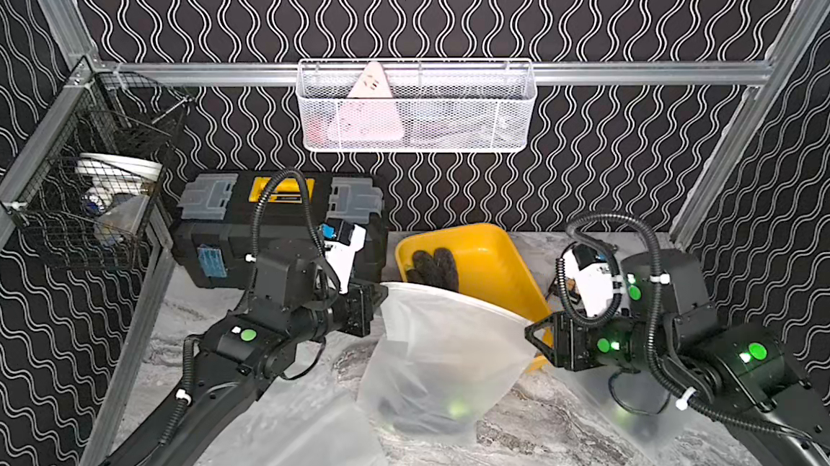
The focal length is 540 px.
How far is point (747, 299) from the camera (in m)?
1.03
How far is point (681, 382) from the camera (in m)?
0.48
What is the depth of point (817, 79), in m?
0.87
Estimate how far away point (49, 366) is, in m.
0.85
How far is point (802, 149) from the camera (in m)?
0.89
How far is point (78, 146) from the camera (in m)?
0.95
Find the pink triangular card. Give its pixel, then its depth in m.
(368, 113), 0.880 m
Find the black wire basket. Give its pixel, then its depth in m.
(94, 186), 0.882 m
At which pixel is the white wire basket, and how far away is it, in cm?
(352, 104), 91.7 cm
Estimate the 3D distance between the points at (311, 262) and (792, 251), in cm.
82.2
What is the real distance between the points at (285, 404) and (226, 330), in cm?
43.2
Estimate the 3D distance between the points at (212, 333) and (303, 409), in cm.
43.6
